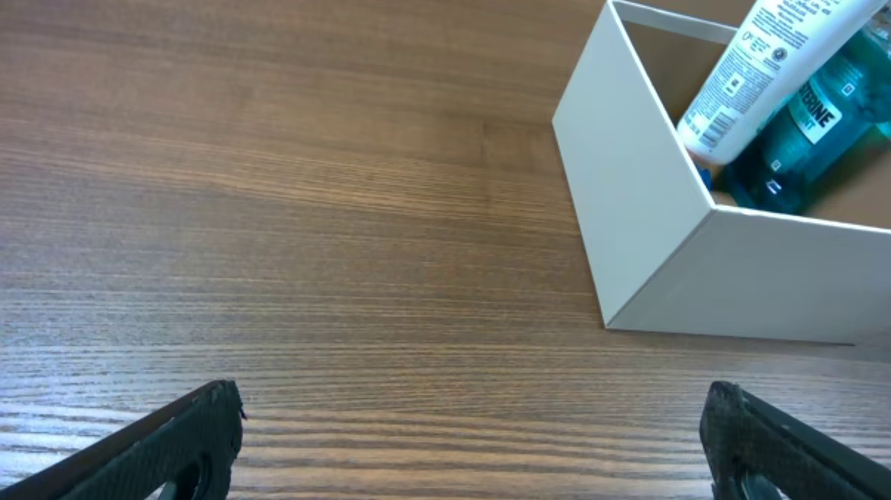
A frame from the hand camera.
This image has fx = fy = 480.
(1) what's the forward distance to the blue mouthwash bottle from the fingertips along the approach axis
Roughly is fine.
Solution: approx. 22 centimeters
(2) For alignment with the blue mouthwash bottle, is a left correction of the hand required?
Solution: no
(3) Is the white lotion tube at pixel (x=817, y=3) at a distance of less than 40 centimeters from the tips of the gripper fingers?
Solution: yes
